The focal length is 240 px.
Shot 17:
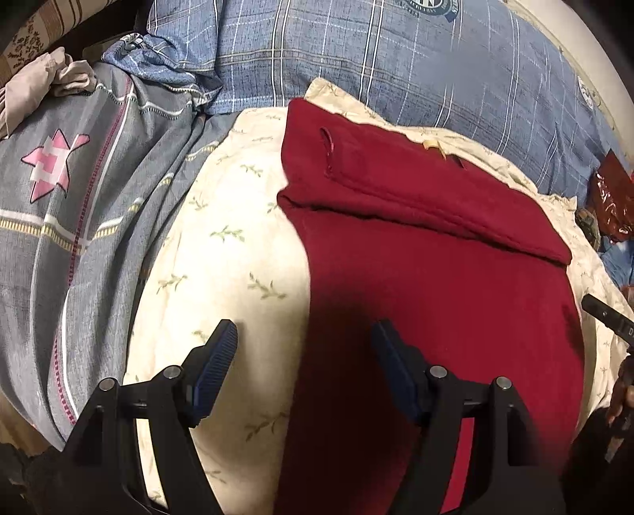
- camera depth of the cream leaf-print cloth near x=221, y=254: 156 millimetres
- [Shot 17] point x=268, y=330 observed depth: 130 millimetres
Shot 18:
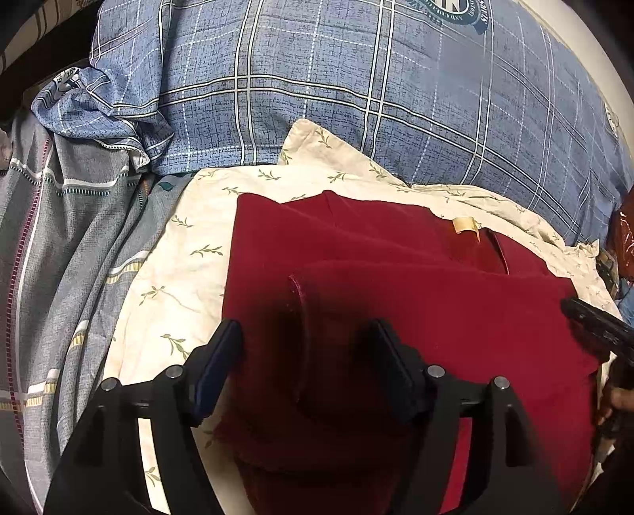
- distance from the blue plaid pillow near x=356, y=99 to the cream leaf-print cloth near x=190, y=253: 227 millimetres
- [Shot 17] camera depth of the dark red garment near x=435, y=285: 156 millimetres
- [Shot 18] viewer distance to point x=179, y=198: 211 millimetres
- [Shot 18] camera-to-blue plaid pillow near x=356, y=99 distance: 222 millimetres
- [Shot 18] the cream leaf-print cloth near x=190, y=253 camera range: 165 millimetres
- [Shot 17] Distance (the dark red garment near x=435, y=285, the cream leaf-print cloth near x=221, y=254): 150 millimetres
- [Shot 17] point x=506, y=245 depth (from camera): 188 millimetres
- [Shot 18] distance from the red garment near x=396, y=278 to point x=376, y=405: 65 millimetres
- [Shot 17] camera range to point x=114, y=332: 117 millimetres
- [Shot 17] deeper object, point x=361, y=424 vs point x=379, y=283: point x=379, y=283
